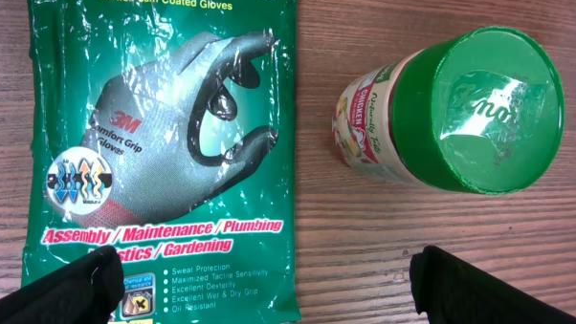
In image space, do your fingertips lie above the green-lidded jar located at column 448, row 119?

no

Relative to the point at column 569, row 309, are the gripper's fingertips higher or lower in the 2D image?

higher

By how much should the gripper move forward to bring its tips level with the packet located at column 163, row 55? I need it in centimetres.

8.9 centimetres

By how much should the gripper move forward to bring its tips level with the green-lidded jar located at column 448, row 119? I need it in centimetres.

3.8 centimetres

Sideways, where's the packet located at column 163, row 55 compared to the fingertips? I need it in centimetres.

5.3 centimetres left

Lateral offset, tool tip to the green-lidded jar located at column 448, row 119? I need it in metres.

0.067 metres right

